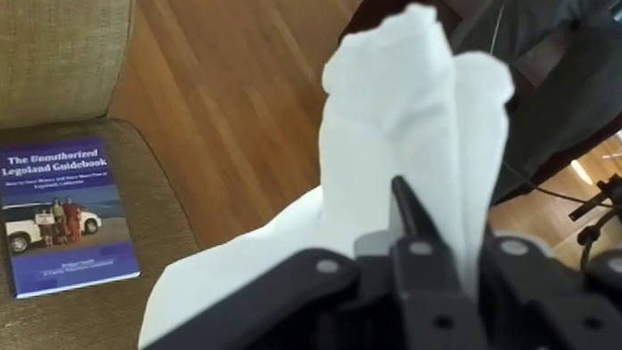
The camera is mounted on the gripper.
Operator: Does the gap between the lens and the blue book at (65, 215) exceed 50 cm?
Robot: Yes
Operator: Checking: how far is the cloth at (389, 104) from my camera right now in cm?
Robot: About 17 cm
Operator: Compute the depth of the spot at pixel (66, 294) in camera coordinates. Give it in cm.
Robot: About 84 cm
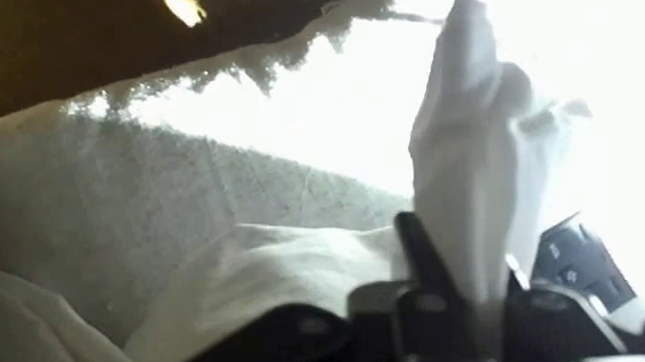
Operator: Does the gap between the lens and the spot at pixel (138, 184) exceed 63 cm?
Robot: No
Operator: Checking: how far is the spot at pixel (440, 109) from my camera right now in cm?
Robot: About 16 cm
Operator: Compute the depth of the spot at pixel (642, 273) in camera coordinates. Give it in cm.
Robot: About 39 cm
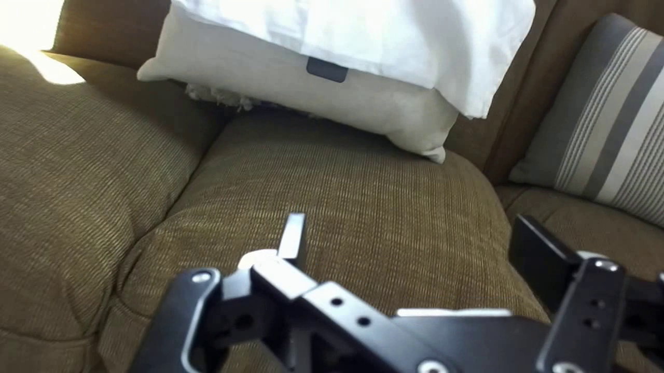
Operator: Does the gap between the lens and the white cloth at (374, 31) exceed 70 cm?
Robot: No
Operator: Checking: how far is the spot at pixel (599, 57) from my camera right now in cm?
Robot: About 68 cm
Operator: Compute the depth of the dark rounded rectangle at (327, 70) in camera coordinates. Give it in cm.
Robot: About 43 cm
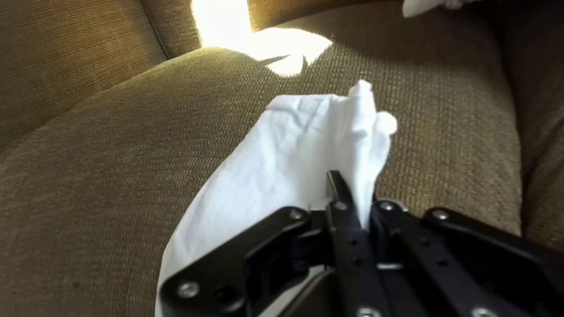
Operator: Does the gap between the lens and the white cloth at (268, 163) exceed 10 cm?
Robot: Yes
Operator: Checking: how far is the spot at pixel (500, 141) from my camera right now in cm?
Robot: About 26 cm
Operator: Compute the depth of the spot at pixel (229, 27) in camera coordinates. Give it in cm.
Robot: About 52 cm
